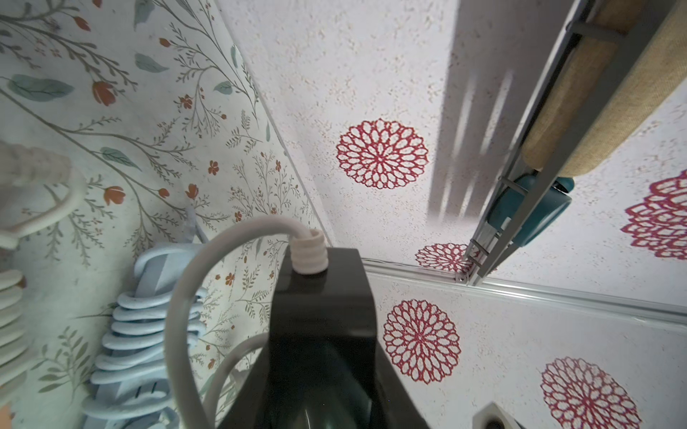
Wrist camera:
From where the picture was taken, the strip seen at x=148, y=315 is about 0.177 metres away.
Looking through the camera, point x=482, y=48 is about 0.276 metres away.
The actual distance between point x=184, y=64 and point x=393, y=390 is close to 0.295 metres.
